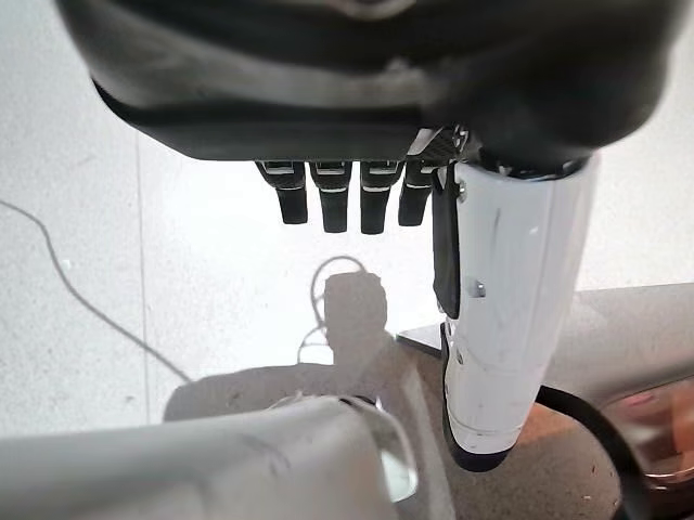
Please verify whether the lens is less than 300 millimeters from the spot at pixel 223,271. Answer yes or no. -> No
depth of the spot at pixel 339,353
A rough figure will do. -> About 481 millimeters
Check whether the spot at pixel 166,199 lies at a greater depth than the spot at pixel 259,373. Answer yes or no. -> Yes
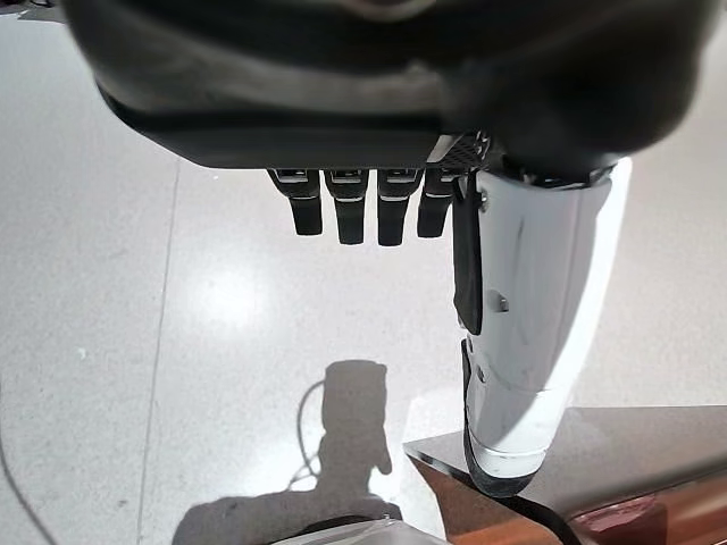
Please verify whether the lens is less than 220 millimeters from the spot at pixel 243,457. Answer yes or no. -> No
depth of the spot at pixel 348,343
A rough figure will do. -> About 584 millimeters
Check whether the spot at pixel 52,296 lies at a greater depth than the spot at pixel 322,463. Answer yes or no. -> Yes
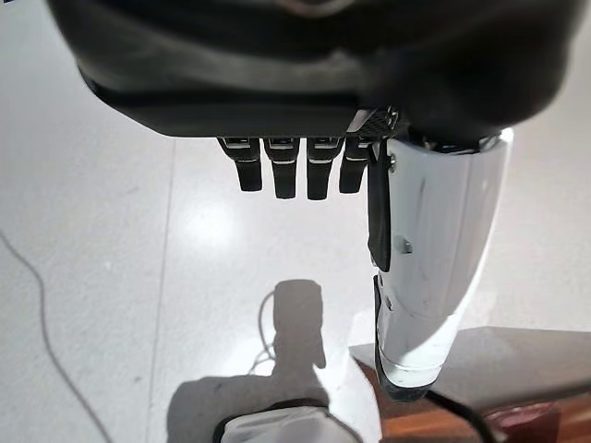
Please verify whether the lens is less than 800 millimeters from the spot at pixel 339,307. Answer yes or no. -> Yes
depth of the spot at pixel 540,359
A rough figure will do. -> About 545 millimeters
Check whether the spot at pixel 213,288 lies at a greater depth than the spot at pixel 264,186. Answer yes or no. -> No
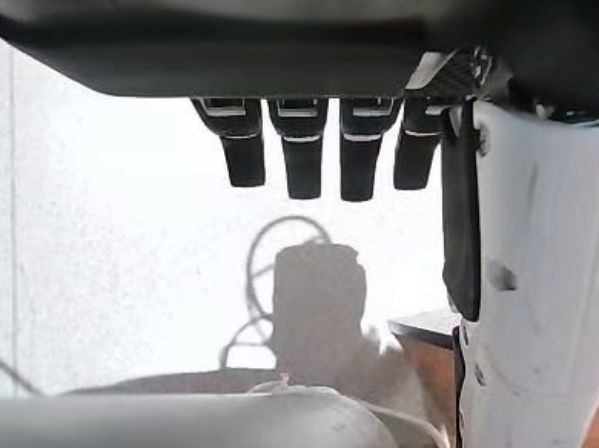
Please verify whether the lens is less than 400 millimeters from the spot at pixel 318,207. Answer yes or no. -> No
depth of the spot at pixel 384,276
A rough figure will do. -> About 477 millimeters
